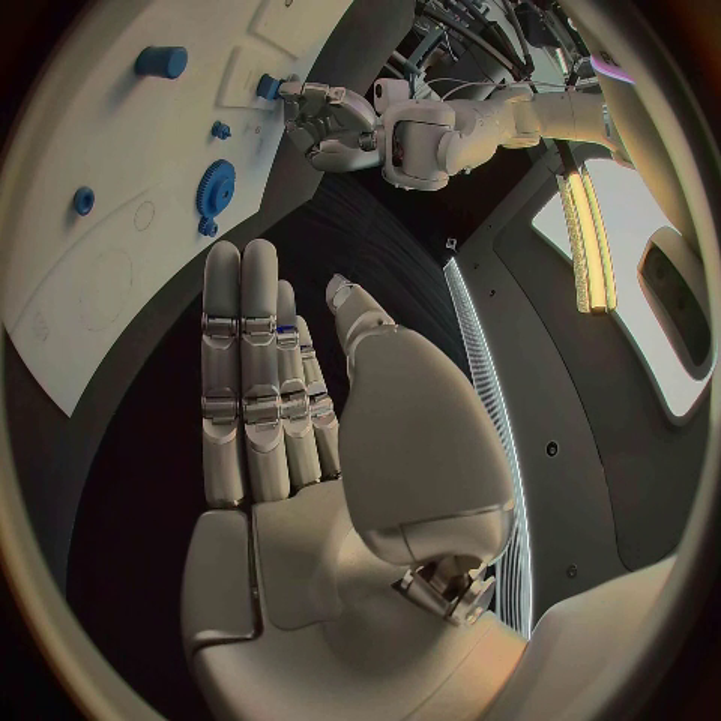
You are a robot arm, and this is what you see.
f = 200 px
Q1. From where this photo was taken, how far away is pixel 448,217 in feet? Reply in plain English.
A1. Around 7.9 ft.

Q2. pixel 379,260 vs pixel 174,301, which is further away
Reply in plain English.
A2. That would be pixel 379,260.

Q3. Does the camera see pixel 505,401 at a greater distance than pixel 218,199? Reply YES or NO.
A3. YES

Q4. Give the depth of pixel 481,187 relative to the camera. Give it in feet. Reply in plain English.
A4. 6.7 ft or so.

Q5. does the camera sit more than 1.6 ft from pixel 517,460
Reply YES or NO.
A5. YES

